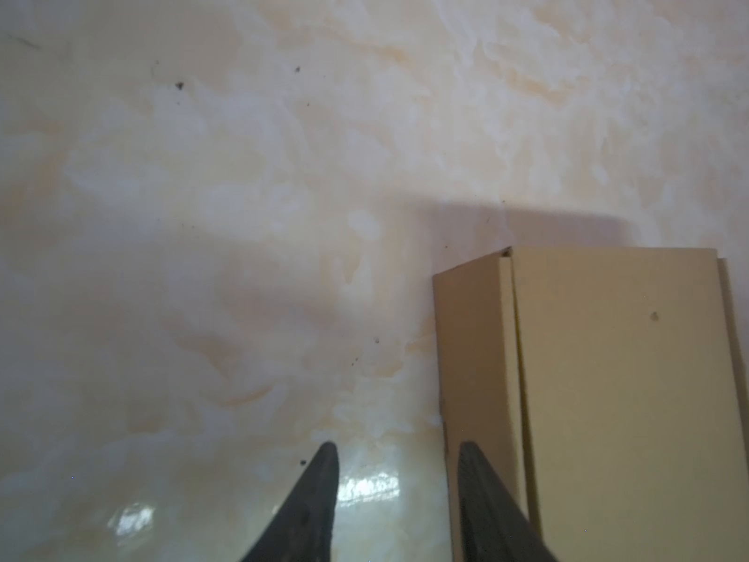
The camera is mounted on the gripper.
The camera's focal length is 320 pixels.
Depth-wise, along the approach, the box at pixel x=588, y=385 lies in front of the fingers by 2.9 centimetres.
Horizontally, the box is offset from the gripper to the right.
